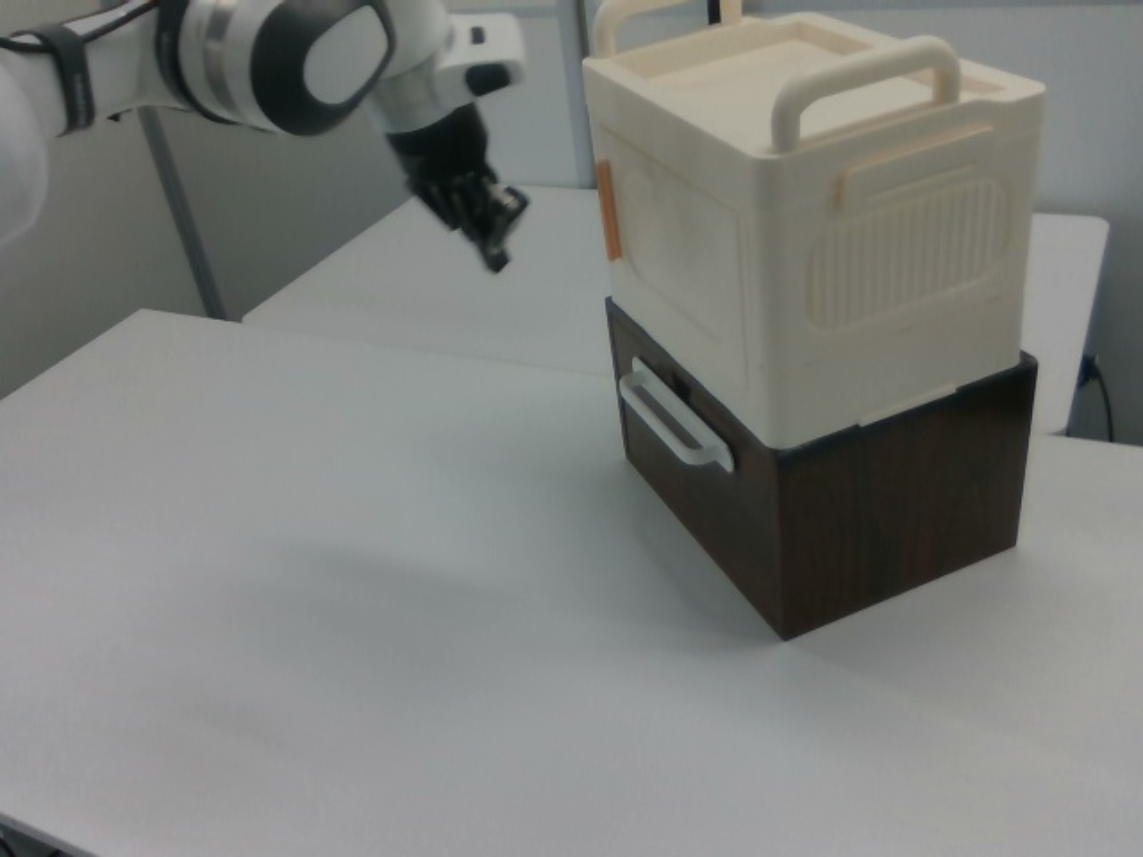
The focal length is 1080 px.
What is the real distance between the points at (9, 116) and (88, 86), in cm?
15.8
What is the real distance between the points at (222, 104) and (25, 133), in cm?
17.4
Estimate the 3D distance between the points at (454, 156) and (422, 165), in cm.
2.6
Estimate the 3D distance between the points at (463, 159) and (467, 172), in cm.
1.2
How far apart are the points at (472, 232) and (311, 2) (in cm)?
28.3
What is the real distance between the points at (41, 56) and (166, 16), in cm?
8.8
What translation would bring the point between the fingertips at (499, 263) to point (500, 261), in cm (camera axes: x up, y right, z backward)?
-0.1, 0.3, 2.0
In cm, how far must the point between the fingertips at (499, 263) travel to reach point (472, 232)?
4.7
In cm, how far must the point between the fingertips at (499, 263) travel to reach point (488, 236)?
5.7
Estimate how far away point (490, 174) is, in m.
0.864
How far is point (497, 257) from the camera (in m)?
0.946
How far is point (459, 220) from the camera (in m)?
0.914
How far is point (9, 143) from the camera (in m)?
0.545
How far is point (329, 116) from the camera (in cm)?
70.7
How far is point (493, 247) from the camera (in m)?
0.933
